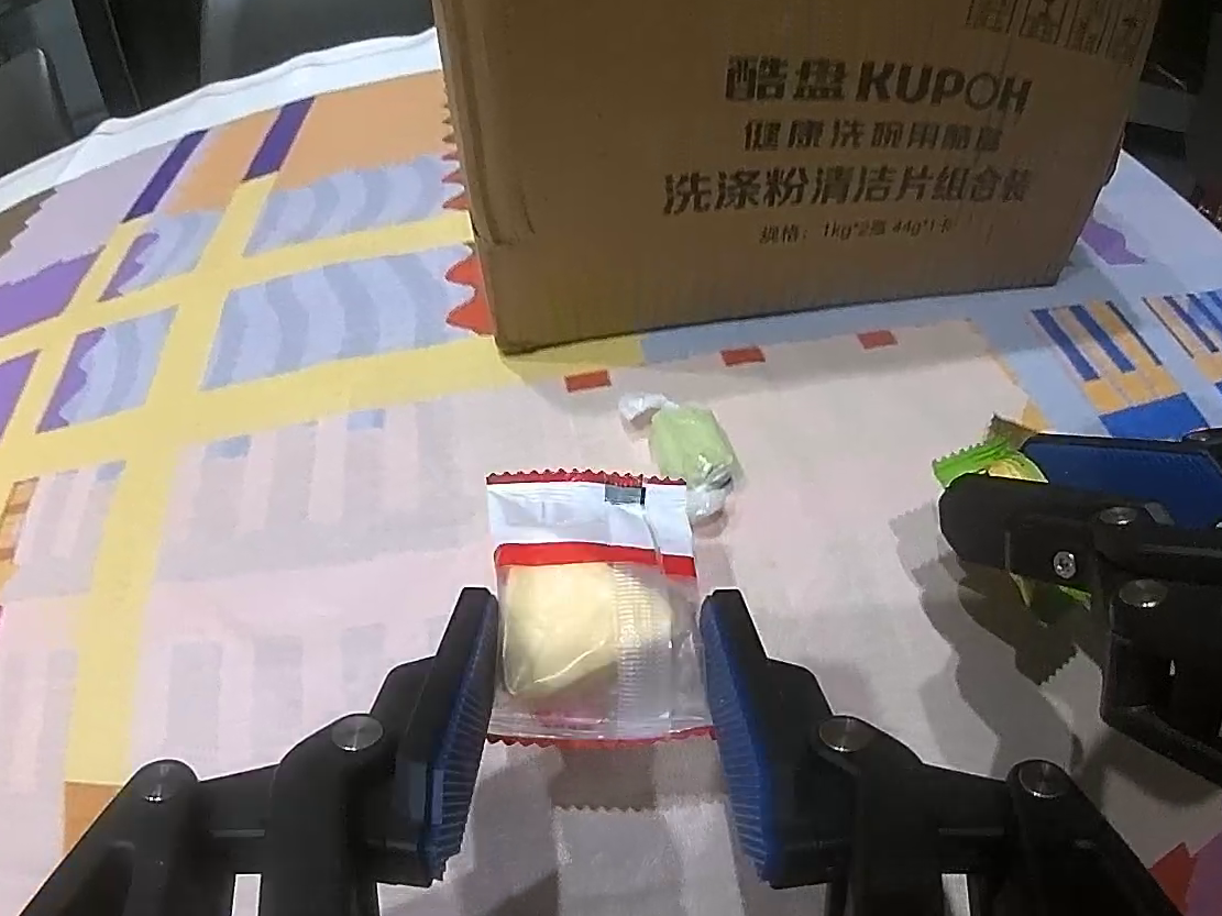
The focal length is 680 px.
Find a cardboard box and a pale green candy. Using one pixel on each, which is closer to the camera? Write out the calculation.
Cardboard box: pixel (738, 78), depth ≈ 14.9 cm
Pale green candy: pixel (690, 445), depth ≈ 17.3 cm
Compare the depths: 14.9 < 17.3
Closer: cardboard box
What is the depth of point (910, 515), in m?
0.168
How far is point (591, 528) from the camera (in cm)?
13.2
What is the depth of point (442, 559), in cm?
16.7
